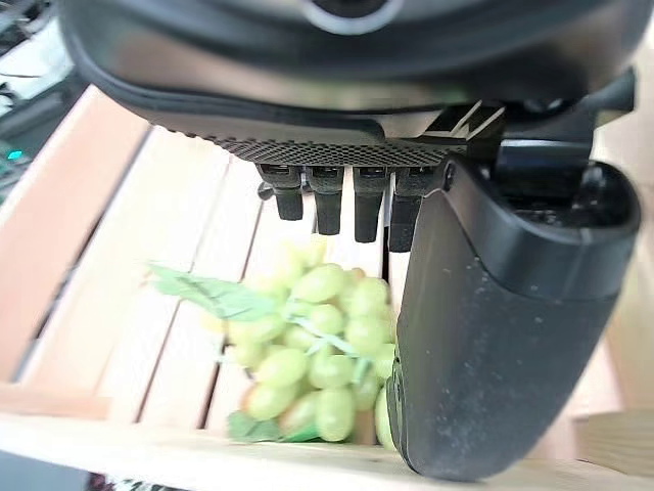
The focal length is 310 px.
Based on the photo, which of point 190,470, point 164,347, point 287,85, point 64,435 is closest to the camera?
point 287,85

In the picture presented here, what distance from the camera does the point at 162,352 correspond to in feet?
0.853

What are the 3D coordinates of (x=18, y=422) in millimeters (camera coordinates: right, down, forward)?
(-177, 90, 163)

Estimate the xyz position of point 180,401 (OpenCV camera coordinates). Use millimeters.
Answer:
(-125, 110, 235)

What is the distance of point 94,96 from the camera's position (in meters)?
0.289

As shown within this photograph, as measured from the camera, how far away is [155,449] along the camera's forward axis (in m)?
0.109

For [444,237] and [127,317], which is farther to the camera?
[127,317]

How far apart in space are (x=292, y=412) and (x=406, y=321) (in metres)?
0.137

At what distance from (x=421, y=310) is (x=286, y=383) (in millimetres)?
147

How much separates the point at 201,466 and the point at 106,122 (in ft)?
1.091

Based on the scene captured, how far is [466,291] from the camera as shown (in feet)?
0.180

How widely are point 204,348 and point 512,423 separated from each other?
0.237 meters

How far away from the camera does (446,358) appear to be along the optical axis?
0.210 feet

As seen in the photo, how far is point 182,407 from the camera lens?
0.760 ft

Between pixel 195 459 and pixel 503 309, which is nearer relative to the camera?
pixel 503 309

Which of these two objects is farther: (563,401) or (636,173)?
(636,173)

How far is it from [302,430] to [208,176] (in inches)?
11.18

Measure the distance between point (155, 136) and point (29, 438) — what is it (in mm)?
291

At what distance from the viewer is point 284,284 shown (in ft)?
0.740

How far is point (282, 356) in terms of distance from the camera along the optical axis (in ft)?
0.654

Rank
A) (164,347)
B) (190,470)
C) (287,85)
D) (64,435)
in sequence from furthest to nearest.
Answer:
(164,347) > (64,435) > (190,470) > (287,85)

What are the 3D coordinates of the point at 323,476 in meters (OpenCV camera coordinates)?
(-0.007, 0.069, 0.098)

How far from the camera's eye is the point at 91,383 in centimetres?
25.6
